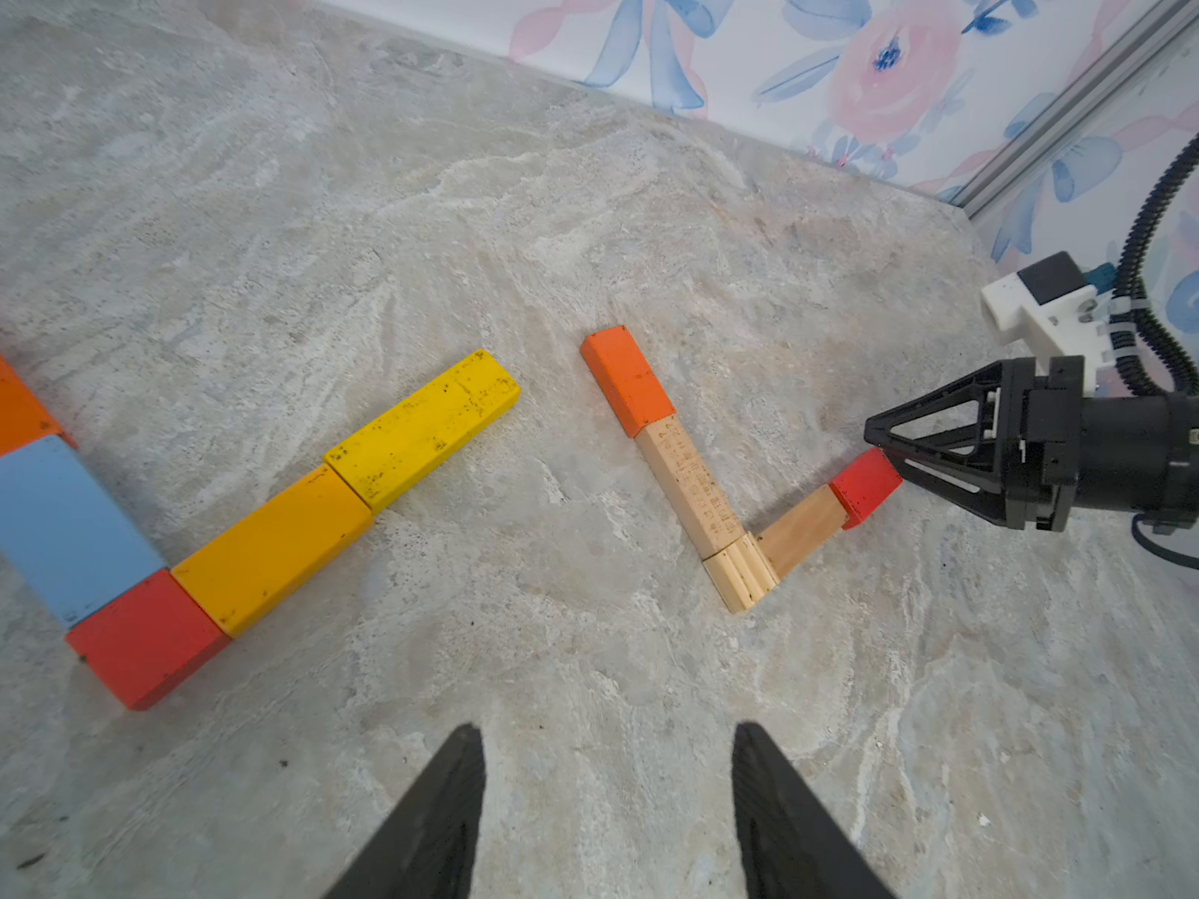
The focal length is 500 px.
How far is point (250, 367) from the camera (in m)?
0.224
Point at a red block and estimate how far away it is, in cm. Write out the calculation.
Location: (150, 638)
Endpoints: (115, 599), (181, 681)
Apparent size = √((181 - 115)² + (681 - 599)²) = 105 px
True size ≈ 3.3 cm
Distance = focal length · true size / apparent size = 500 · 3.3 / 105 = 15.7 cm
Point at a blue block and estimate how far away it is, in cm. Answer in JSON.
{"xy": [55, 522], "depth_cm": 16.6}
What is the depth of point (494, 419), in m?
0.253
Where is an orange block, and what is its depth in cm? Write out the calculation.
Location: (619, 366)
Endpoints: (600, 332), (651, 422)
Apparent size = √((651 - 600)² + (422 - 332)²) = 103 px
True size ≈ 5.8 cm
Distance = focal length · true size / apparent size = 500 · 5.8 / 103 = 28.2 cm
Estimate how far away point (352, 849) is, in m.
0.173
